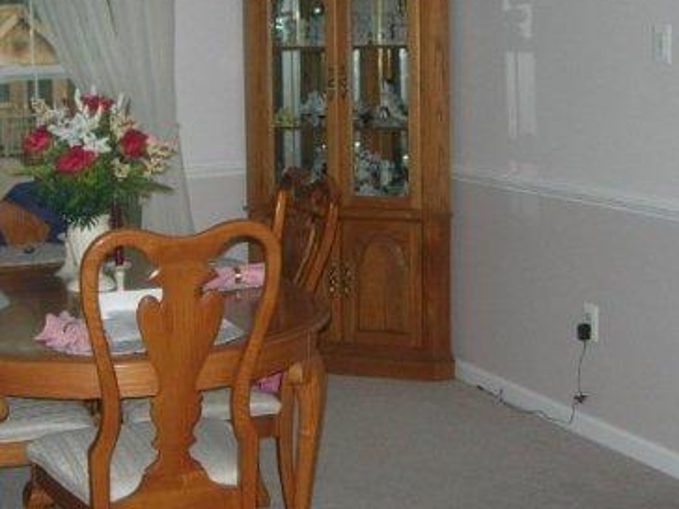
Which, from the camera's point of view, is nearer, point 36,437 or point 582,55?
point 36,437

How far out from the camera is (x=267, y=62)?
5165mm

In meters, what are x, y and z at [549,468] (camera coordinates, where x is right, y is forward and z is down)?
(0.67, 4.04, 0.69)

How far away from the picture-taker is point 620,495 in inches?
150

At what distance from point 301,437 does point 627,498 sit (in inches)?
50.2

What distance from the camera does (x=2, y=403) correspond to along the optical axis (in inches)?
106

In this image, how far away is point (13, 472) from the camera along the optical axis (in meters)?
4.10

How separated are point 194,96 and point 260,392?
2.33m

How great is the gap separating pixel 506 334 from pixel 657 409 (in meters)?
0.88

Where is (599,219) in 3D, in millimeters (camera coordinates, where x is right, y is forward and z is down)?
(878, 4216, -121)

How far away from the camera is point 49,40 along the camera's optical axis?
508cm

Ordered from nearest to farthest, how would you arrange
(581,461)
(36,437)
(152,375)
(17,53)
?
(152,375) < (36,437) < (581,461) < (17,53)

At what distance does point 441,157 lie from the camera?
4.94 m

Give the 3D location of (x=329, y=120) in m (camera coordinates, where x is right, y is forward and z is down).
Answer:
(-0.04, 5.07, -0.55)

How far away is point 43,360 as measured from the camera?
102 inches

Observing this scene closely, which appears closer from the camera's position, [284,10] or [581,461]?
[581,461]

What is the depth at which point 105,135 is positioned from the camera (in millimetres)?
3137

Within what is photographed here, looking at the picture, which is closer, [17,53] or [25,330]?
[25,330]

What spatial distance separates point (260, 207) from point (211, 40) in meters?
0.77

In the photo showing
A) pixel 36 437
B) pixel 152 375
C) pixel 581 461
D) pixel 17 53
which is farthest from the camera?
pixel 17 53

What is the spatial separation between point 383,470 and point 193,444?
1.43 metres

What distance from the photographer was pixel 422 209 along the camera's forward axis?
4.97 metres

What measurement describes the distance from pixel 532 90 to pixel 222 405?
1.90m
